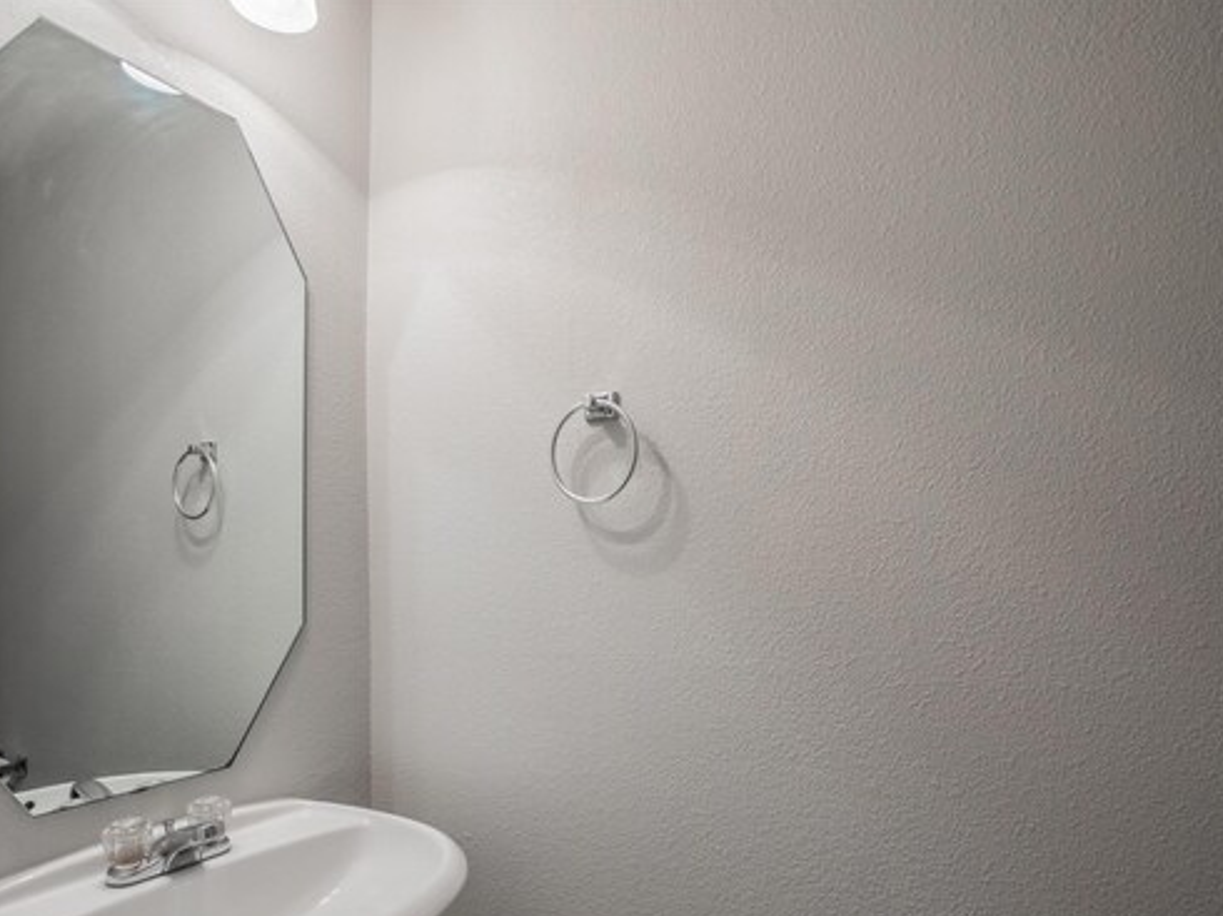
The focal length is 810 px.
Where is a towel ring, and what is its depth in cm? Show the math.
Location: (597, 415)
Endpoints: (585, 505), (607, 393)
Span in pixels = √((607 - 585)² + (505 - 393)²) = 114 px
True span ≈ 16.0 cm
Distance = focal length × true span / span in pixels = 810 × 16.0 / 114 = 113.7 cm
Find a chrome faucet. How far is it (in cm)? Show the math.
Location: (165, 842)
Endpoints: (108, 862), (228, 819)
Span in pixels = √((228 - 108)² + (862 - 819)²) = 127 px
True span ≈ 15.4 cm
Distance = focal length × true span / span in pixels = 810 × 15.4 / 127 = 98.2 cm
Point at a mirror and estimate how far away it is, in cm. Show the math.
Location: (91, 420)
Endpoints: (61, 31), (106, 794)
Span in pixels = √((106 - 61)² + (794 - 31)²) = 764 px
True span ≈ 96.4 cm
Distance = focal length × true span / span in pixels = 810 × 96.4 / 764 = 102.2 cm
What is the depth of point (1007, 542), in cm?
95.6
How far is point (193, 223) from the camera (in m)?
1.130
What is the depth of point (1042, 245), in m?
0.945
